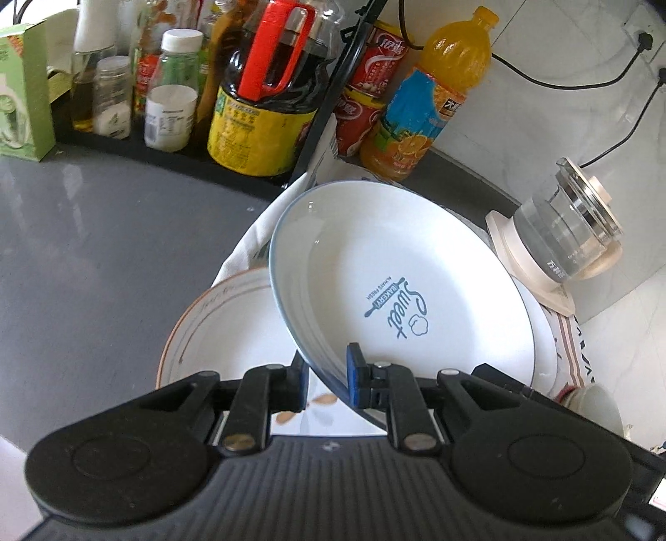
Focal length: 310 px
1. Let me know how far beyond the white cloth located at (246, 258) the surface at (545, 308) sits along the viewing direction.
Around 195 millimetres
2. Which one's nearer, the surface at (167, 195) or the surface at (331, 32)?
The surface at (331, 32)
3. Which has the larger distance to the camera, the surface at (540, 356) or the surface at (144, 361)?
The surface at (540, 356)
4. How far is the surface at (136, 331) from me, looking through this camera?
Around 196 millimetres
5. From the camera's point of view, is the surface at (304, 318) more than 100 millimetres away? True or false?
True
